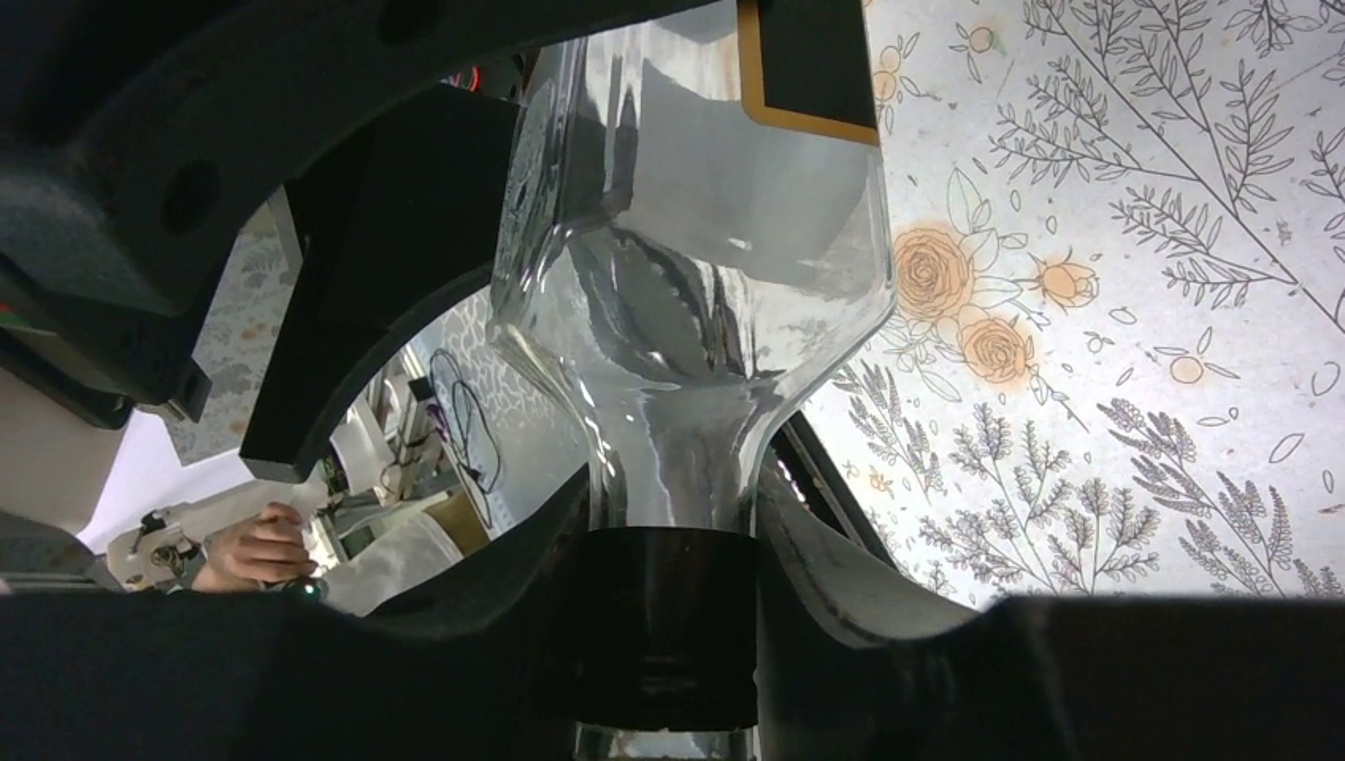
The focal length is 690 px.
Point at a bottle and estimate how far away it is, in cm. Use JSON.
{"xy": [693, 281], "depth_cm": 11.2}
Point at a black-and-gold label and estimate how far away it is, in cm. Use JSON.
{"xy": [800, 35], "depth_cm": 11.5}
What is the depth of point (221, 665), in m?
0.03
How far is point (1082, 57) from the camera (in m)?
0.22
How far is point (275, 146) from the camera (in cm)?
7.1
